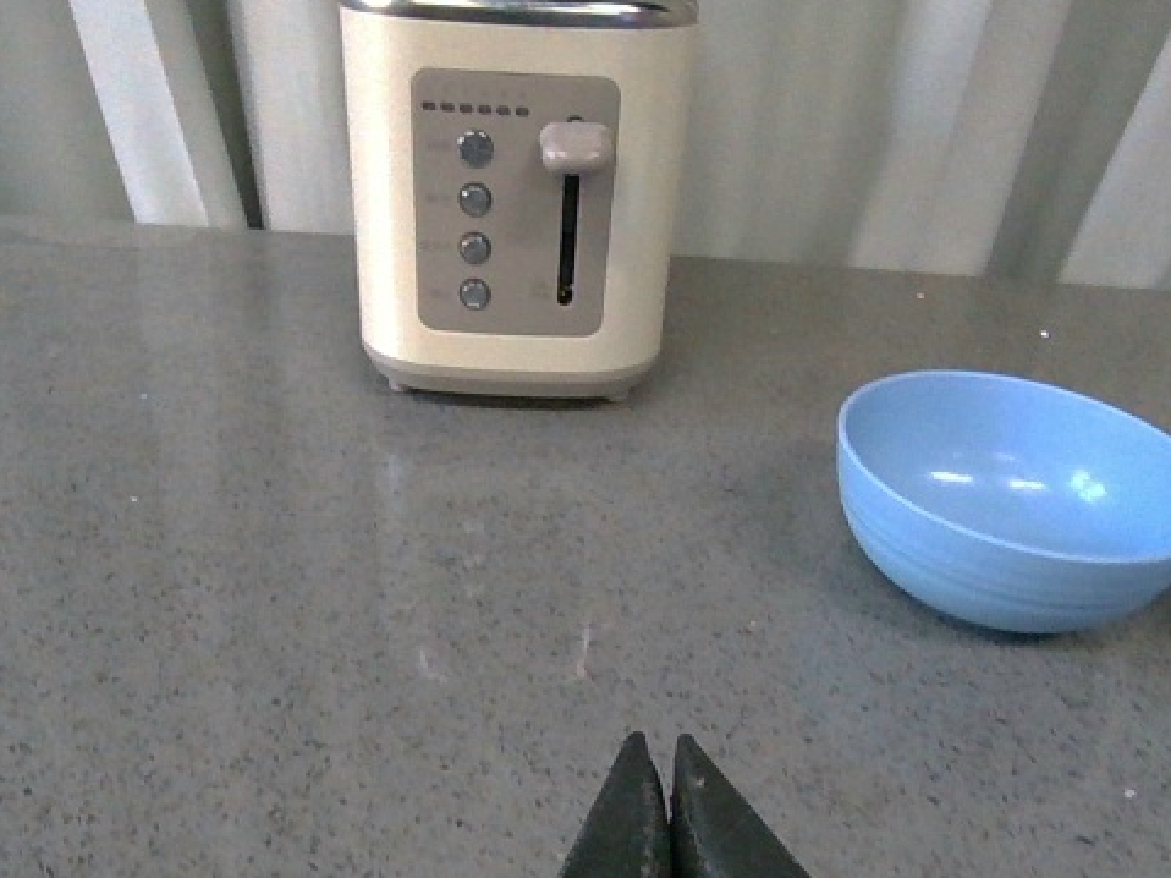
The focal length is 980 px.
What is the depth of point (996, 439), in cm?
40.8
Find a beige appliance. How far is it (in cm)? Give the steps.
Location: (514, 86)
Endpoints: (353, 179), (678, 179)
Span in pixels = 678 - 353 = 325 px
Real span ≈ 14.2 cm
Distance from the camera = focal length × real span / span in pixels = 980 × 14.2 / 325 = 42.8 cm
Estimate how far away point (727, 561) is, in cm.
38.7
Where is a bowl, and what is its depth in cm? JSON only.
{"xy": [1025, 507], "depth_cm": 39.7}
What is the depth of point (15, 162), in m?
0.696
